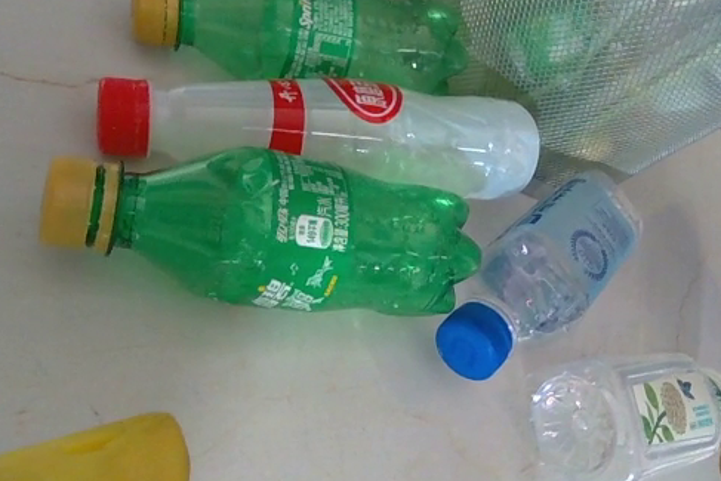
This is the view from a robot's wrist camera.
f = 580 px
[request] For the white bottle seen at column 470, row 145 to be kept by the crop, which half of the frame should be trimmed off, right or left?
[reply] left
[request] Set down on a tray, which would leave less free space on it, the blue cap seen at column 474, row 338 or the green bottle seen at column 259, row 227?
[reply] the green bottle
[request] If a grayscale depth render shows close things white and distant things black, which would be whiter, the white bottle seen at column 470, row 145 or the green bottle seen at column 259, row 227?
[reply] the green bottle
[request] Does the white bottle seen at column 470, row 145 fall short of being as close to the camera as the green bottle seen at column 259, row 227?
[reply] yes
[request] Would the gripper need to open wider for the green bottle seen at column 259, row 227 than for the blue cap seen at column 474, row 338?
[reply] yes
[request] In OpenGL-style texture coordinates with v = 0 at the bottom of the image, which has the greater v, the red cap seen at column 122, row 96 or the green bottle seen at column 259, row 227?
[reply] the red cap
